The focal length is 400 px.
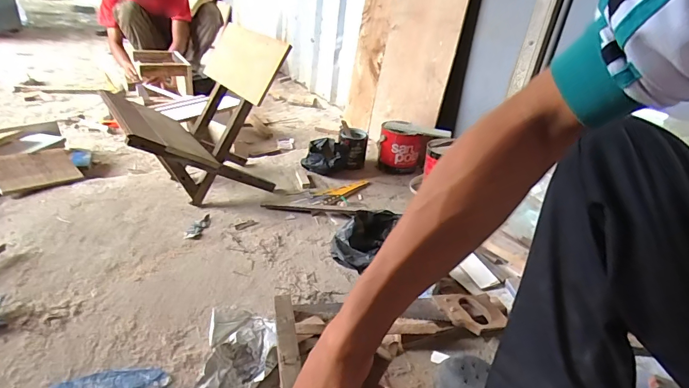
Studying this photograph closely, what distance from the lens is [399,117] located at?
157.6 centimetres

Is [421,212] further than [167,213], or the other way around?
[167,213]

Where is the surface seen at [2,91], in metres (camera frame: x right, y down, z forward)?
(-1.564, -0.468, 1.836)

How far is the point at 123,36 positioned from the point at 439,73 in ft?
5.37

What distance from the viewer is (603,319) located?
470mm

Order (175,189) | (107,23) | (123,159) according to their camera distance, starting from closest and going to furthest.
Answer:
1. (175,189)
2. (123,159)
3. (107,23)

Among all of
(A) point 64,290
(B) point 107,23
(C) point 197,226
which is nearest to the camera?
(A) point 64,290

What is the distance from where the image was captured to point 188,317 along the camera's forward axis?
0.77 m

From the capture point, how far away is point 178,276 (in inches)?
34.23

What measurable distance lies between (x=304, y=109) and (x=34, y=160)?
4.138 feet

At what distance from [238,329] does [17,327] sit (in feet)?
1.27

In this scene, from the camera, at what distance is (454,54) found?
55.94 inches

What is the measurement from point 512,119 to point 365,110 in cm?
162.0

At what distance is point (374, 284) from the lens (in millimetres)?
312

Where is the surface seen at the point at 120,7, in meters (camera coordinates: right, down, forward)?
(-1.041, -0.868, 1.863)

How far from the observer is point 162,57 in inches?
73.54

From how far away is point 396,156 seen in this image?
141.0cm

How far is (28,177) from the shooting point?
110.2 cm

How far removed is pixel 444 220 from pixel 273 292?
616 mm

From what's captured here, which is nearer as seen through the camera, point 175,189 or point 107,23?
point 175,189

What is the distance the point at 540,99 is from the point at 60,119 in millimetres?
1956

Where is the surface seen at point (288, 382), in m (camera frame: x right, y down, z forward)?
(-0.080, 0.271, 0.566)

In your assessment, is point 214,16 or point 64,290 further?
point 214,16
